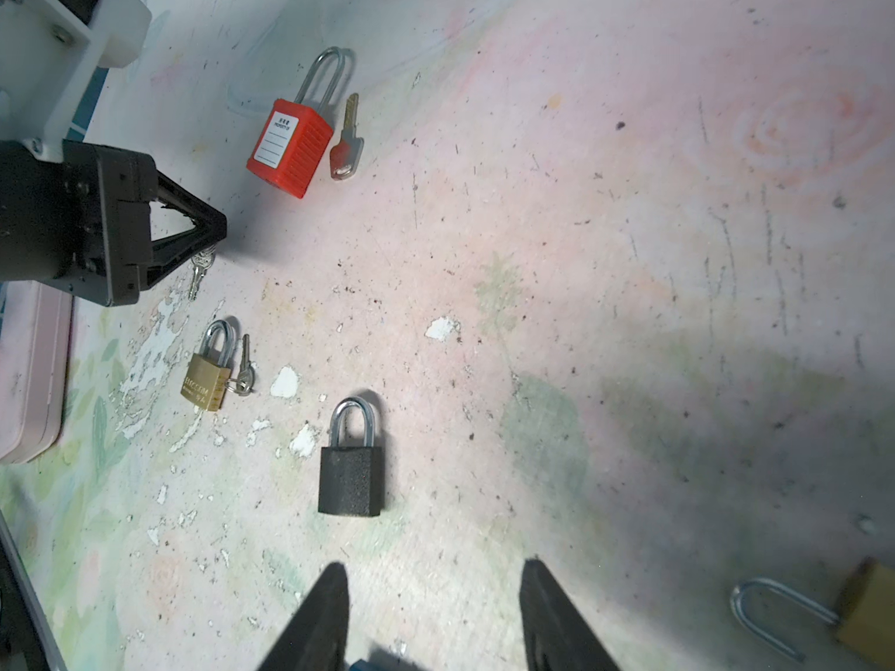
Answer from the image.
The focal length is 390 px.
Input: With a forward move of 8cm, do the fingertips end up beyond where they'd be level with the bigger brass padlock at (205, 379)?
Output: No.
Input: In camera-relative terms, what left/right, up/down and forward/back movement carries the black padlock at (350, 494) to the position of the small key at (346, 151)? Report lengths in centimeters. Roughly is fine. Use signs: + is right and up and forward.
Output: -1, +17, +6
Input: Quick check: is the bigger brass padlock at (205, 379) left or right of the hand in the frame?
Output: left
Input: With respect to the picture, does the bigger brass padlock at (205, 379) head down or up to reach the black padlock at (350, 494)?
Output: down
